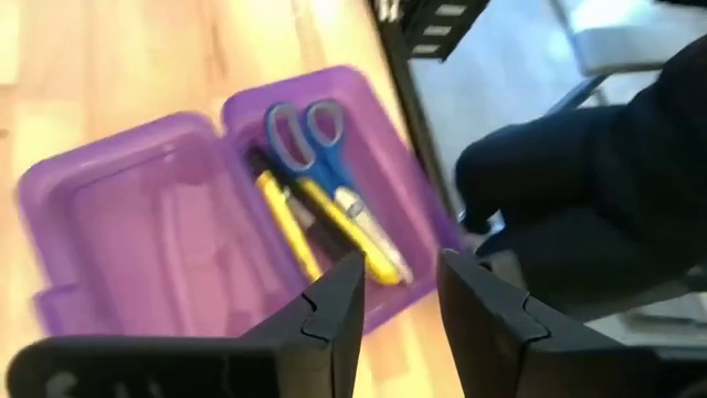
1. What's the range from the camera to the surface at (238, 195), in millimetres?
Approximately 309 millimetres.
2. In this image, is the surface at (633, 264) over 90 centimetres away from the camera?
no
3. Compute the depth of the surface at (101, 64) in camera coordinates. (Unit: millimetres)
Close to 311 millimetres.
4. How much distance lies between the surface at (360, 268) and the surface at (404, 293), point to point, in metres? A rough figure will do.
~0.23 metres
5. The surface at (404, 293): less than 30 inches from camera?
yes
